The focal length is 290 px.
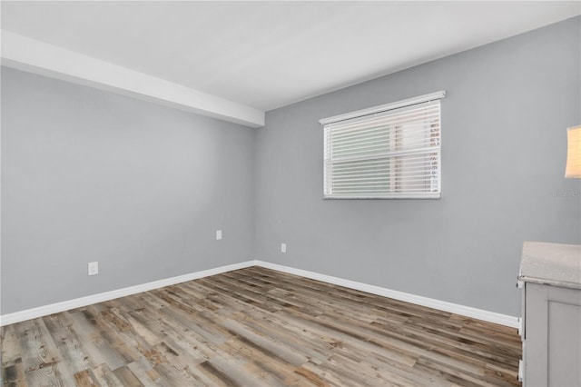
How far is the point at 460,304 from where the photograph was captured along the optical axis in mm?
2621

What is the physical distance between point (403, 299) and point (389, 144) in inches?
64.8

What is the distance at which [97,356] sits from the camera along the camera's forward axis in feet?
6.36

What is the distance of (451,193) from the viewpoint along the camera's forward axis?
2.69m

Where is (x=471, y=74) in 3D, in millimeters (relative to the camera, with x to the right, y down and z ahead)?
(1637, -1071, 2580)

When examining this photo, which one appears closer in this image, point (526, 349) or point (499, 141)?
point (526, 349)

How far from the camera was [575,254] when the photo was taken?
48.1 inches

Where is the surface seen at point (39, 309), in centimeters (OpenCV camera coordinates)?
(-230, 106, 262)

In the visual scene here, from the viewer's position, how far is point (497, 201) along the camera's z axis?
2445 mm

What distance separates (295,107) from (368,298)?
106 inches

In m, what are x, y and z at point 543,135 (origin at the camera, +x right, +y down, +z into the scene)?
(1.99, -0.45, 2.25)

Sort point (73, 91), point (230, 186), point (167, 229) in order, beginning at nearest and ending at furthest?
point (73, 91), point (167, 229), point (230, 186)

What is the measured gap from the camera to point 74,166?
2.86 metres

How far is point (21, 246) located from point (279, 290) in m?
2.50

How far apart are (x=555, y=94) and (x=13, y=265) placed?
15.4 feet

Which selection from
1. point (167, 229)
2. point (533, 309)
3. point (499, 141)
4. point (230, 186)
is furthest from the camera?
point (230, 186)

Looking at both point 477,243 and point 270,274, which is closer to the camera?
point 477,243

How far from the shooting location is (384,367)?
1.81 m

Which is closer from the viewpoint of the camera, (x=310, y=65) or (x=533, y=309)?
(x=533, y=309)

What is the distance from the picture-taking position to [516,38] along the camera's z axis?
2.37 meters

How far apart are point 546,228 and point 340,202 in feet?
6.29

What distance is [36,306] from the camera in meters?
2.61

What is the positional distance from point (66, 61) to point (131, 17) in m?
0.99
